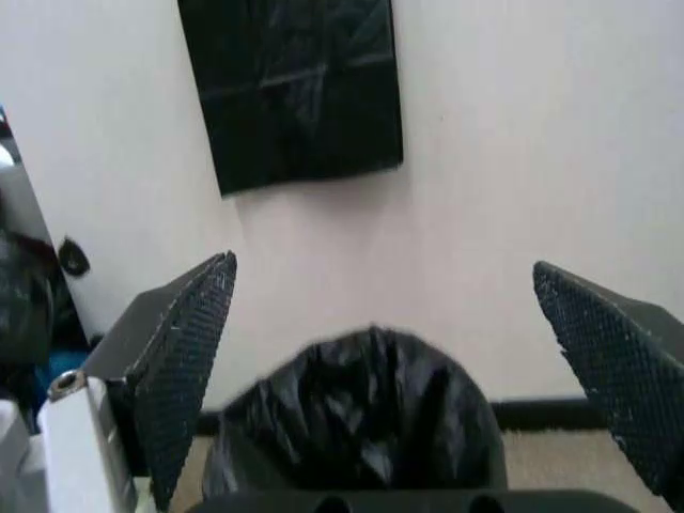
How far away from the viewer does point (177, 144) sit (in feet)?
1.949

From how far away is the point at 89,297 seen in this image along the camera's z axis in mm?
733

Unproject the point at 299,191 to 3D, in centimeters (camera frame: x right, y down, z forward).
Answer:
(-6.3, -8.4, 58.4)

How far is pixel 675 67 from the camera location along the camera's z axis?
0.440 m

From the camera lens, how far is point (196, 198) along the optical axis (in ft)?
2.031

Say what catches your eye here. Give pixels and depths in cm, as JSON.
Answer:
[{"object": "bag", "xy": [363, 426], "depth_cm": 41.9}]

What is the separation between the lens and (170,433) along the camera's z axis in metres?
0.078

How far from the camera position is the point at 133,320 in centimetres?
8.2

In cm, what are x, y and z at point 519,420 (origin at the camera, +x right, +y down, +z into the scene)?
(33.5, 22.3, 62.9)

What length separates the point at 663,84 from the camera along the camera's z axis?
447 mm

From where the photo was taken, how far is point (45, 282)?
66.9cm

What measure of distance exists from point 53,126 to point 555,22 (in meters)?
0.824

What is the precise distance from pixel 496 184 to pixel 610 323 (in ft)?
1.582

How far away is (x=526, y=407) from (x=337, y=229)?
0.422 metres

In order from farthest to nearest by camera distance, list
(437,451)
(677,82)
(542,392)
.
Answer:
(542,392), (677,82), (437,451)

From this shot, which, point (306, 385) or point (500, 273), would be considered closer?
point (306, 385)

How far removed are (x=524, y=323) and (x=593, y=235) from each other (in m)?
0.145

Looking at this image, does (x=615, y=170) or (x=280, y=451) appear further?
(x=615, y=170)
